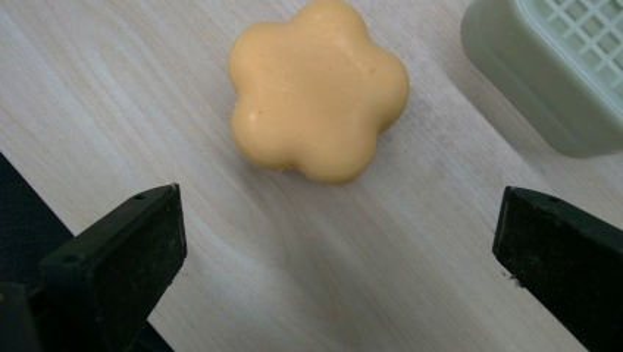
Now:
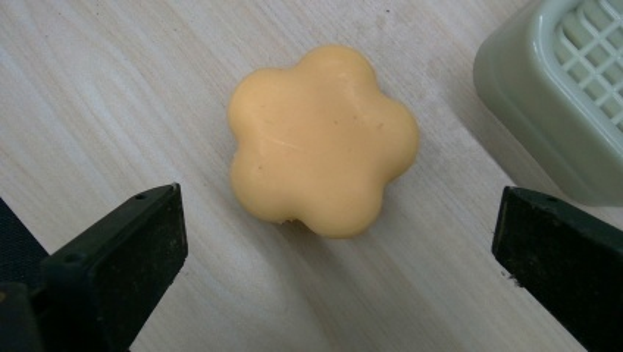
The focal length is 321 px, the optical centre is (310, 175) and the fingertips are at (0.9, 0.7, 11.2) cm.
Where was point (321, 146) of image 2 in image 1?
[317, 91]
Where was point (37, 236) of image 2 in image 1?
[46, 200]
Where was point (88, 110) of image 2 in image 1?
[94, 76]
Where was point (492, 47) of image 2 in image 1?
[478, 7]
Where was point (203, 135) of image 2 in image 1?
[204, 97]
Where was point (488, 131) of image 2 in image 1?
[476, 89]
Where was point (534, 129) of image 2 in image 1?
[520, 83]
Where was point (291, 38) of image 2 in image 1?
[287, 5]
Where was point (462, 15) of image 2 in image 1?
out of view
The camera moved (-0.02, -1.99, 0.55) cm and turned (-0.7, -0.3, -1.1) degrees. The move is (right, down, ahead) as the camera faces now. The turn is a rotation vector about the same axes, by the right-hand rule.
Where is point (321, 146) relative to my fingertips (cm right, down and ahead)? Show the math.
In image 1: (317, 91)
Lens distortion: small
Corrected for the turn = (317, 91) rotated by (0.7, 0.3, 1.1) degrees = (320, 87)
Shift in y = 87 - 146 = -59 px
Pixels from centre = 87 - 175 = -88 px
Depth = (focal length · move down - pixels from centre · move ahead) / shift = (321 · (-1.99) - (-88) · 0.55) / (-59) = (-638.79 - (-48.4)) / (-59) = -590.39 / (-59) = 10.0 cm
Right of the camera = (x - centre x) · depth / focal length = (321 - 310) · 10.0 / 321 = 0.3 cm
Down from the camera = (y - centre y) · depth / focal length = (146 - 175) · 10.0 / 321 = -0.9 cm
Offset = (right, down, depth) - fingertips = (0.3, -0.9, 10.0) - (0.9, 0.7, 11.2) = (-0.6, -1.6, -1.2) cm
Between the fingers? no
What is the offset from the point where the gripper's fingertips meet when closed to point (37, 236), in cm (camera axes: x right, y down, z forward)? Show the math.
In image 1: (46, 200)
Lens distortion: small
Corrected for the turn = (46, 200) rotated by (0.7, 0.3, 1.1) degrees = (49, 191)
Shift in y = 191 - 236 = -45 px
Pixels from centre = 191 - 175 = 16 px
Depth = (focal length · move down - pixels from centre · move ahead) / shift = (321 · (-1.99) - 16 · 0.55) / (-45) = (-638.79 - 8.8) / (-45) = -647.59 / (-45) = 14.4 cm
Right of the camera ≈ -12.4 cm
Down from the camera ≈ 2.8 cm
Offset = (right, down, depth) - fingertips = (-12.4, 2.8, 14.4) - (0.9, 0.7, 11.2) = (-13.3, 2.1, 3.2) cm
Between the fingers? no
